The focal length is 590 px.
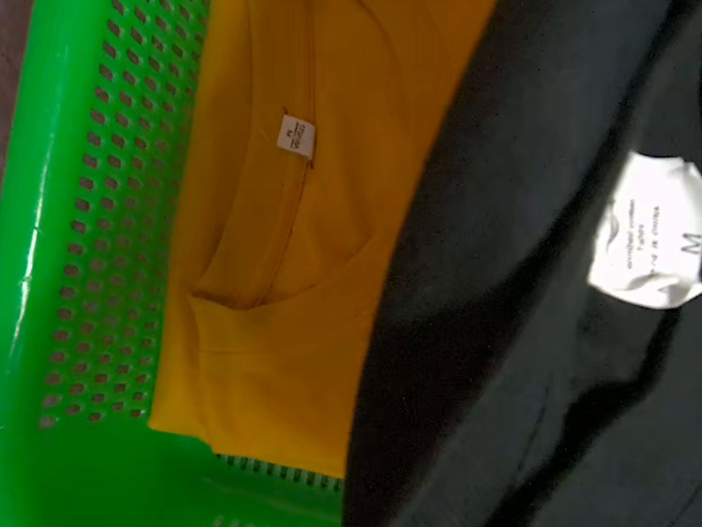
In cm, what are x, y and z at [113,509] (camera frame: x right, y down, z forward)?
(-9.3, 9.1, 22.7)

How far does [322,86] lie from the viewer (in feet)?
0.976

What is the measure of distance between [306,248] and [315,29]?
0.097 m

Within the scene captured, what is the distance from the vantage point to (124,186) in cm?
24.2

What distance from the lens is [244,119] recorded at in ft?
0.948

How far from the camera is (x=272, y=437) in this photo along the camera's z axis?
0.260m

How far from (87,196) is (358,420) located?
6.62 inches

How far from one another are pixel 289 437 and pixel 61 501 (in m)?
0.093

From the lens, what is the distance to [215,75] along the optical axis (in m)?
0.285

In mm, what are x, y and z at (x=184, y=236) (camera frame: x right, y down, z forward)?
(-74, -9, 274)

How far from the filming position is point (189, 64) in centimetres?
27.7

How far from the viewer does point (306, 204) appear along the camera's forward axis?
0.948 ft

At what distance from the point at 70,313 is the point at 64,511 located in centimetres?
6.6

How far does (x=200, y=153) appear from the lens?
0.281 m

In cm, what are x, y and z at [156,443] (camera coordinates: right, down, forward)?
(-8.8, 7.8, 26.7)

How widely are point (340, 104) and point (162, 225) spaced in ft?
0.322

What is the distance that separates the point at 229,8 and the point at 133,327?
0.140 meters

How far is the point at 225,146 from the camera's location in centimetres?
28.4
